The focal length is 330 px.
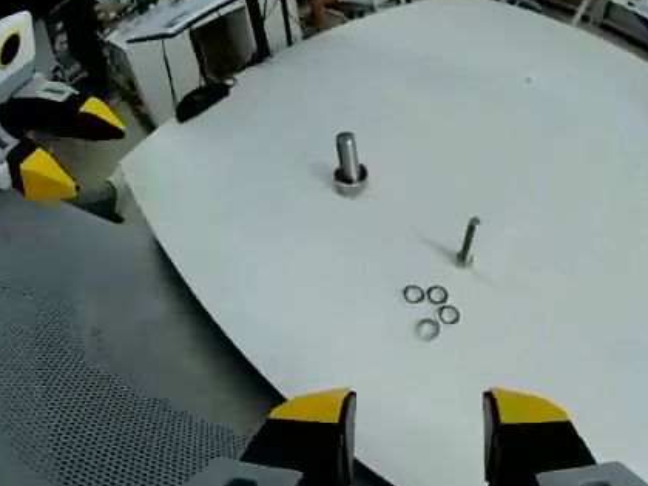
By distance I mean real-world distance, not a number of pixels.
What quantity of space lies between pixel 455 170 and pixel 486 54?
14.82 inches

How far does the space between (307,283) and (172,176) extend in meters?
0.29

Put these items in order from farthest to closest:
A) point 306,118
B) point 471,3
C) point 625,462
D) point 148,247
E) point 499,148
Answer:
point 471,3, point 306,118, point 148,247, point 499,148, point 625,462

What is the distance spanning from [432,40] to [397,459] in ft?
2.34

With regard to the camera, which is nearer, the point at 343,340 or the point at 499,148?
the point at 343,340

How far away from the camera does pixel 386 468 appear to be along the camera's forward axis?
19.3 cm

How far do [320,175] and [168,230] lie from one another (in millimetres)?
201

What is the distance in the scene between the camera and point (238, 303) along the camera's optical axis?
29.9 cm

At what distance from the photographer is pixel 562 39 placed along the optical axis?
56.0 cm

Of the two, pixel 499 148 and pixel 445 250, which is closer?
pixel 445 250

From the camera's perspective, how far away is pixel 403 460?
0.635 feet

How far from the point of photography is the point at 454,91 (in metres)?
0.43

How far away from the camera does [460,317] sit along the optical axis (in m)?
0.24

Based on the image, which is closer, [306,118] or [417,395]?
[417,395]

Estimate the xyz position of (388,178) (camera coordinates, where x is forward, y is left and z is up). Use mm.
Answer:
(349, -69, 72)

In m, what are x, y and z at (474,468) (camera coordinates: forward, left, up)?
(0.176, -0.098, -0.165)

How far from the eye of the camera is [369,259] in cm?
29.5

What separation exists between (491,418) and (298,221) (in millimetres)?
282

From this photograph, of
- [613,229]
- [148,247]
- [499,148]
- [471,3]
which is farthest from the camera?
[471,3]

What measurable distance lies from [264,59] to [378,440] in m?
0.71

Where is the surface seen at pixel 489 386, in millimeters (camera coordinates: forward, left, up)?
(208, -121, -111)

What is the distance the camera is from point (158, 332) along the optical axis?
307 mm

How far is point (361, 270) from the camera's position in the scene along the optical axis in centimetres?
29.0
